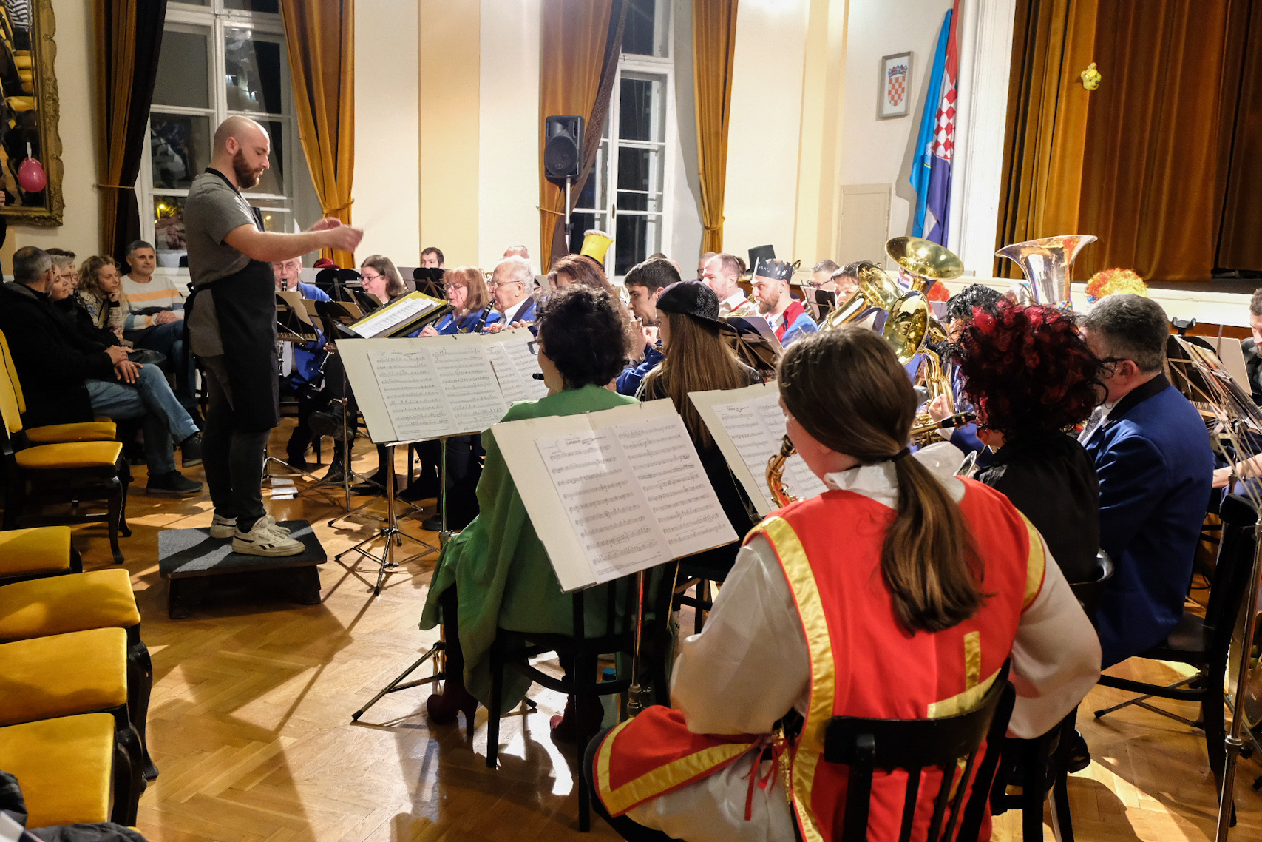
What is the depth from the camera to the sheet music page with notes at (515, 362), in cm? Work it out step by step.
Opposite edges: (505, 331), (526, 400)
Physical span across the line of sight ≈ 23.5 cm
Span in pixels = √((526 − 505)² + (400 − 331)²) = 72 px
Focal length ≈ 940 px
Distance from the camera = focal length × physical span ÷ span in pixels = 940 × 23.5 ÷ 72 = 306.8 cm
